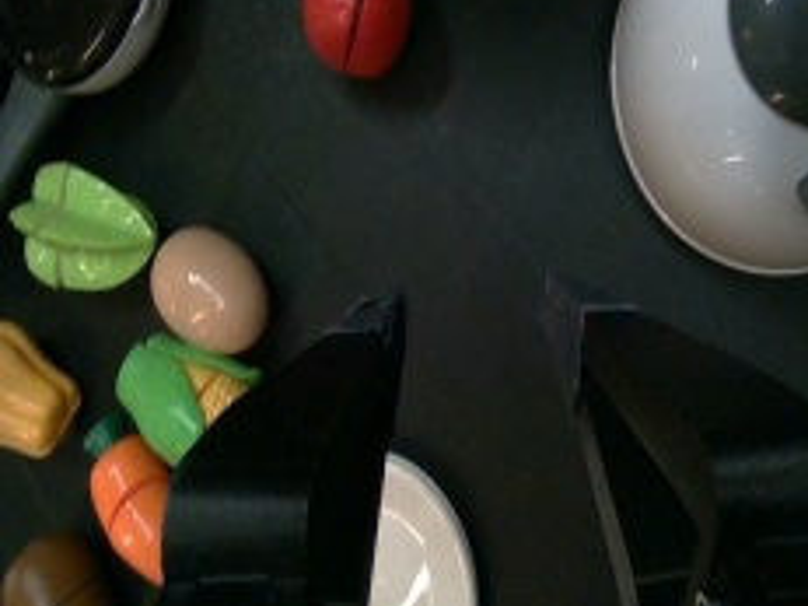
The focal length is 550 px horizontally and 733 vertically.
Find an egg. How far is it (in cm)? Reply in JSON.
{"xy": [208, 292], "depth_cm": 25.1}
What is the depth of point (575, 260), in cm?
23.6
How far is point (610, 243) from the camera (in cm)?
23.2
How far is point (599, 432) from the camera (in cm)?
11.7
